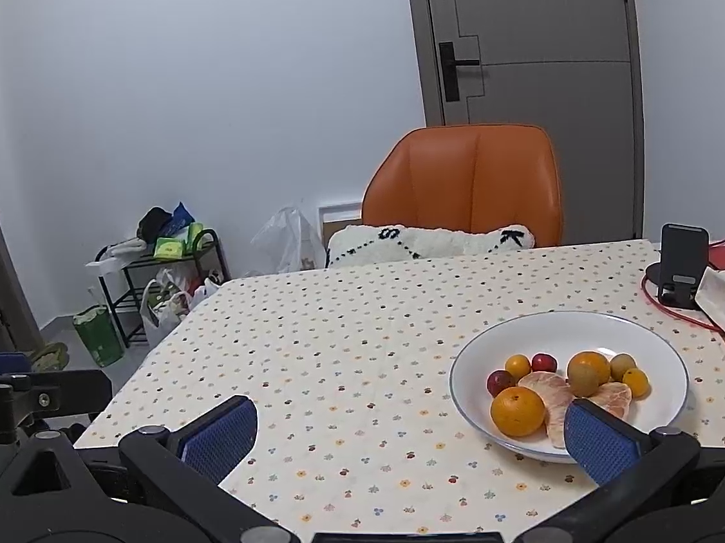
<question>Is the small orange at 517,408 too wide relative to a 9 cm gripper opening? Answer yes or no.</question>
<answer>no</answer>
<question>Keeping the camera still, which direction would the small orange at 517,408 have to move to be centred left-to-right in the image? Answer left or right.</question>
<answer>left</answer>
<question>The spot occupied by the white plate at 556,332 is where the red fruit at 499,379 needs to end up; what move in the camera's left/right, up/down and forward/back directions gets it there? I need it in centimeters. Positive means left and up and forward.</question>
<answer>[-7.0, 3.5, 5.7]</answer>
